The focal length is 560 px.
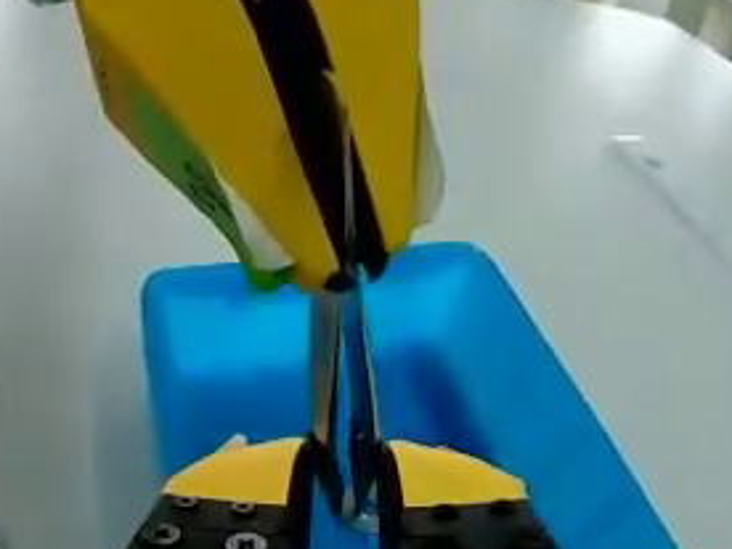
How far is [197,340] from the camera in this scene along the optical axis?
0.181 m

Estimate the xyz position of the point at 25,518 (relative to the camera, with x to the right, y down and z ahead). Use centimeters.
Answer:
(-10.7, 8.3, 14.5)

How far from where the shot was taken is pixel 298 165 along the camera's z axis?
69 millimetres

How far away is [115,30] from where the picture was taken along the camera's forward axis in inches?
2.42

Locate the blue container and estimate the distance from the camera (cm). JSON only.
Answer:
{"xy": [515, 420], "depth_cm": 18.5}

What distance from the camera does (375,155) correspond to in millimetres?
73

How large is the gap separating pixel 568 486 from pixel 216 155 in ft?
0.496

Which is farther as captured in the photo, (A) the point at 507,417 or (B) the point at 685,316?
(B) the point at 685,316

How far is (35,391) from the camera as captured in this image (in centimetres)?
17.8

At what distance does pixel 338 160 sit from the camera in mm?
73

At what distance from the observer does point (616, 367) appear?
0.809ft

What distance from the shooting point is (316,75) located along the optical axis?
73 millimetres

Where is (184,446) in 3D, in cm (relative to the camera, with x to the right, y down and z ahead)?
(-6.0, 6.0, 17.7)

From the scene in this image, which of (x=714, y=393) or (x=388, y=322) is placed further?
(x=714, y=393)

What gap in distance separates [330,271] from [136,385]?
0.494 feet

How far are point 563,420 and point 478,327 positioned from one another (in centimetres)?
5.1

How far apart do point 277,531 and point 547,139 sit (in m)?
0.383
